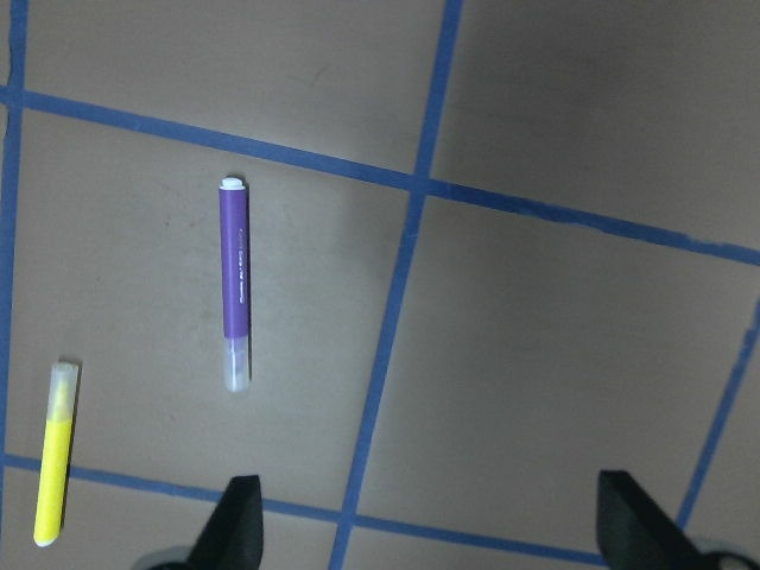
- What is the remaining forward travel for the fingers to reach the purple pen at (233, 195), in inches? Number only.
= 7.0
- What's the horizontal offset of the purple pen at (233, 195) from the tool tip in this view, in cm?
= left 10.3
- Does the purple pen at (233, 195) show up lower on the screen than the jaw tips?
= no
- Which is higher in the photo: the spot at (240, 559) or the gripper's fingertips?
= the gripper's fingertips
